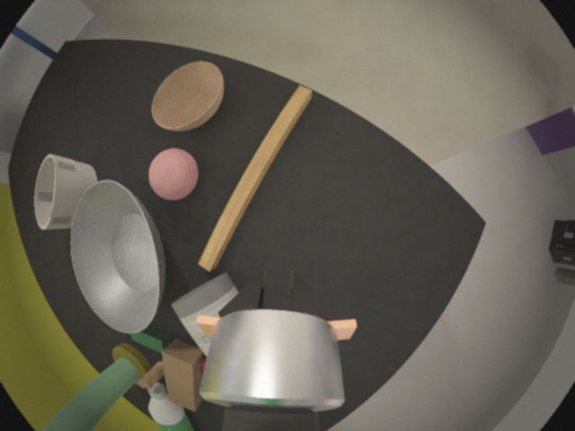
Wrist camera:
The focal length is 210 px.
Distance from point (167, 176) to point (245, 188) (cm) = 8
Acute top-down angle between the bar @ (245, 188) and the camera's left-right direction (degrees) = 61
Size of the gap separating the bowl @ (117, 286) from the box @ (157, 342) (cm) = 4
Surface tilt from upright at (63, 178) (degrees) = 1
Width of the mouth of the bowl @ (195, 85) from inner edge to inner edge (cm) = 9
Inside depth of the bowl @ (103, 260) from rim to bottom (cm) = 6
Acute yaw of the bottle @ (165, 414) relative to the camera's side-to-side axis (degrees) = 90
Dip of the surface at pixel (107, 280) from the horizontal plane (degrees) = 52
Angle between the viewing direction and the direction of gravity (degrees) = 3
